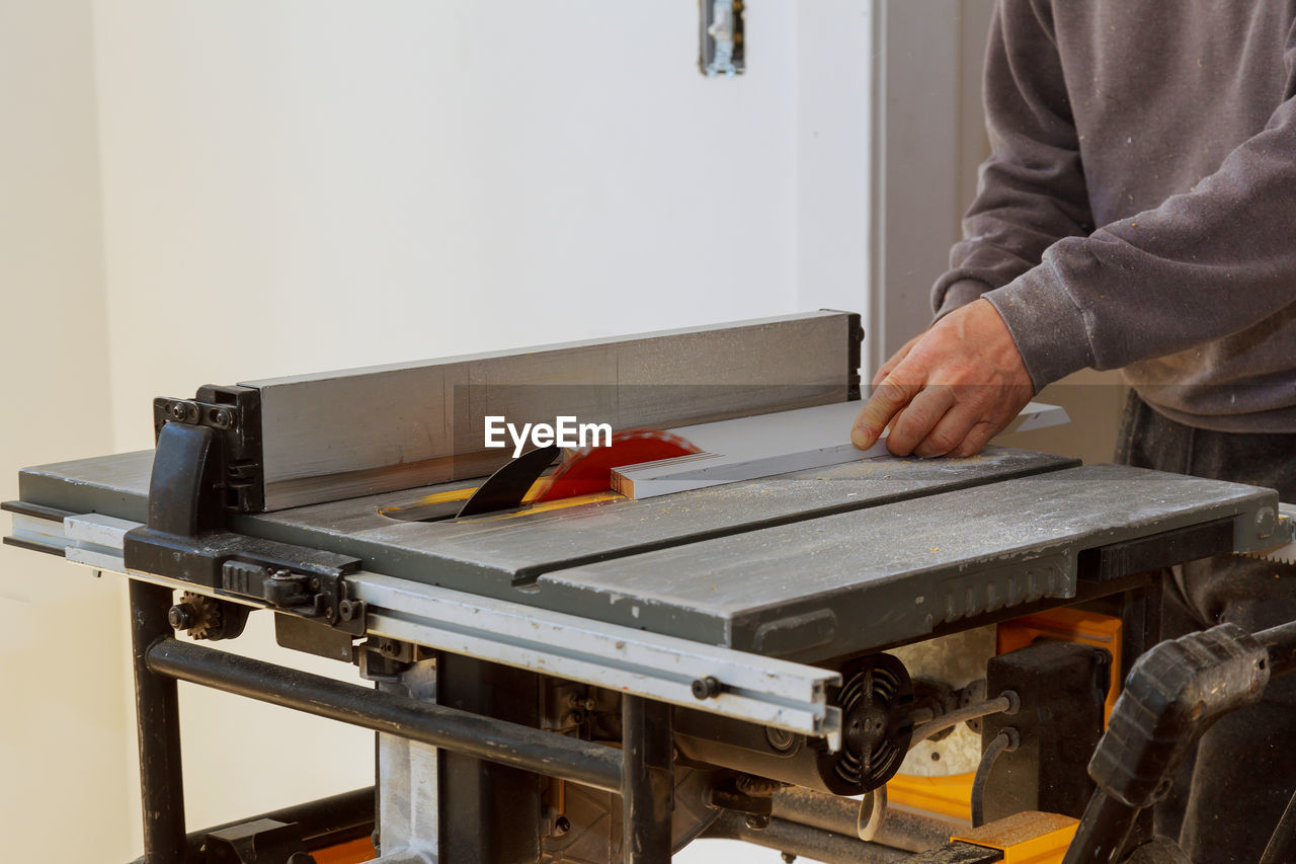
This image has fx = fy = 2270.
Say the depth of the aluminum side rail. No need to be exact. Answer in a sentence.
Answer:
Relative to the camera, the aluminum side rail sits at a depth of 1.6 m.
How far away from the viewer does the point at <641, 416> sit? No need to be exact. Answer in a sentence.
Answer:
The point at <641, 416> is at a depth of 2.1 m.
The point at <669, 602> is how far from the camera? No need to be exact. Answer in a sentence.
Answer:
The z-distance from the camera to the point at <669, 602> is 1.5 m.
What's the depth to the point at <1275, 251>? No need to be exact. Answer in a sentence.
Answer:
Judging by eye, the point at <1275, 251> is 2.1 m from the camera.
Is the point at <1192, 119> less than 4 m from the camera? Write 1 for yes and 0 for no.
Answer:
1
